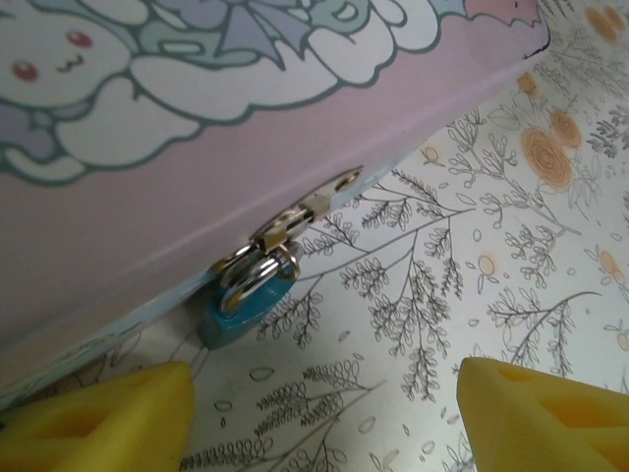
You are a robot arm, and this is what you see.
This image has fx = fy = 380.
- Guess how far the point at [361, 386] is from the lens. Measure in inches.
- 4.7 inches
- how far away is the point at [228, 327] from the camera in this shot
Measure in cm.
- 9.1 centimetres
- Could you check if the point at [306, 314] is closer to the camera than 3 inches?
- No
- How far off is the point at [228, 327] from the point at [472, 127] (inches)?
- 6.5 inches
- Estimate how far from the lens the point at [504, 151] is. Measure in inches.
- 7.9 inches
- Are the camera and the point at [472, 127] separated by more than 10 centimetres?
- Yes
